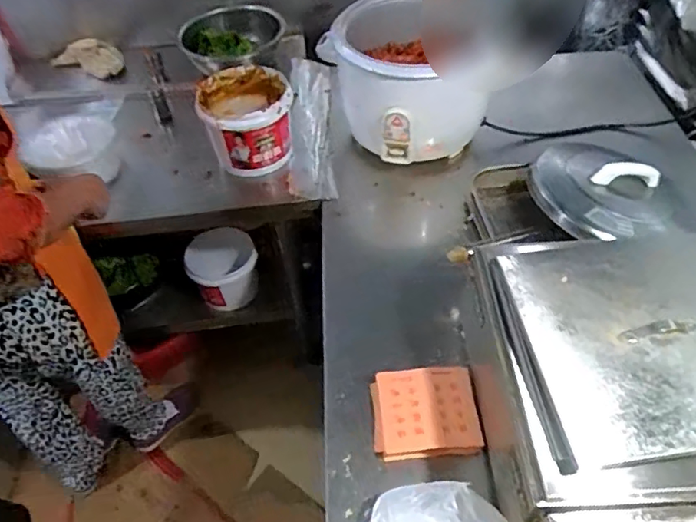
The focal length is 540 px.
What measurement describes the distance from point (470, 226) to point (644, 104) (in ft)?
1.928

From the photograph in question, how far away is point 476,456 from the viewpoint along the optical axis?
0.739 meters

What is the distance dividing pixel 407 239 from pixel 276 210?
274 mm

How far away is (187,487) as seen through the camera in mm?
1383

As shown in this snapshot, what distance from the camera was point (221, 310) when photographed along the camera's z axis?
1.390 meters

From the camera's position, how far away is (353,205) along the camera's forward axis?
1.118 m

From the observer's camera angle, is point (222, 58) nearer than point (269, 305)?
Yes

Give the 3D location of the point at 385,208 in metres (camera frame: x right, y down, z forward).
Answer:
(0.076, -0.106, 1.092)

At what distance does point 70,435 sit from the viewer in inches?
46.10

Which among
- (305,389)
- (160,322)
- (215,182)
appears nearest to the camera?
(215,182)

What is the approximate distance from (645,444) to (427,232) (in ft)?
2.058

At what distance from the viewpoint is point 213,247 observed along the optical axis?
52.47 inches

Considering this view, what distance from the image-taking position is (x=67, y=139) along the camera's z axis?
1006mm

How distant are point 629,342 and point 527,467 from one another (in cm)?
17.7

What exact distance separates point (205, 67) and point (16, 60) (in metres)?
0.414

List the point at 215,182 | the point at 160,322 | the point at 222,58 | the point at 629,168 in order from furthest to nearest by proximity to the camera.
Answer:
the point at 160,322 → the point at 222,58 → the point at 215,182 → the point at 629,168

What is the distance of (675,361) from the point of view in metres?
0.577

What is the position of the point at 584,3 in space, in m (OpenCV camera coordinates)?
(0.577, -0.629, 1.318)

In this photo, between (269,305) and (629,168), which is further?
(269,305)

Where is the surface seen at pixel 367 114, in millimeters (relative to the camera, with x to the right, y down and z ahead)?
(39, -285, 1052)

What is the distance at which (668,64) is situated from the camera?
1233mm

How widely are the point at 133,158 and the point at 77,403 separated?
2.205 ft
